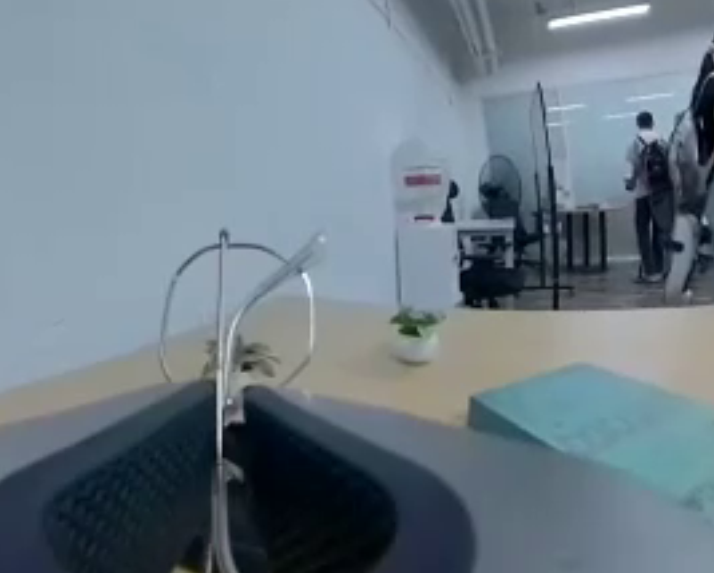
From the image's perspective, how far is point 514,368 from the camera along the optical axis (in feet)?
1.98

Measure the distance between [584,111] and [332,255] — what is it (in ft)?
14.59

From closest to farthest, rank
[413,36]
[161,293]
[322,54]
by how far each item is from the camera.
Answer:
[161,293] → [322,54] → [413,36]

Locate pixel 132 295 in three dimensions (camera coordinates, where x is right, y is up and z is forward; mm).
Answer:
(-411, -34, 683)

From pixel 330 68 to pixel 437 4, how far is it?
11.084 feet

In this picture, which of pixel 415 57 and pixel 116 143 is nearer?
pixel 116 143

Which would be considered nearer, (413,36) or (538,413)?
(538,413)

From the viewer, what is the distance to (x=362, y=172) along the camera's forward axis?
1.80m

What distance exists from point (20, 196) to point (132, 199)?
0.23 m

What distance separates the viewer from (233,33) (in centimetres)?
90.5

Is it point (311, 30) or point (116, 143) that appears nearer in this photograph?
point (116, 143)

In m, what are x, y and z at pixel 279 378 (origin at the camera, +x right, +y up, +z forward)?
(-0.104, -0.132, 0.573)

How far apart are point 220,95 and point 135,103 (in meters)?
0.28

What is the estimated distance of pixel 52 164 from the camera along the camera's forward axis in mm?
493

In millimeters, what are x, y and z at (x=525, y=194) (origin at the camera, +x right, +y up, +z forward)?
(2078, 1029, 4947)

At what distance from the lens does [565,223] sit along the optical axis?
4901mm

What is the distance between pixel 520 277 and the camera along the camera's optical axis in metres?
2.98

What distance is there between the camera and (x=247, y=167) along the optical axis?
99.9cm

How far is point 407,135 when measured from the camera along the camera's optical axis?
2557 mm

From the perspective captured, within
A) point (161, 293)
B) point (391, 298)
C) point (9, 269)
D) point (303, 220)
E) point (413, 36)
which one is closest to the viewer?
point (9, 269)

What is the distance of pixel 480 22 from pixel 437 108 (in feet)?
4.66

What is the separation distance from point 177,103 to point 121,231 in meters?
0.32

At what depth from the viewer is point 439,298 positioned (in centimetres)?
241.7
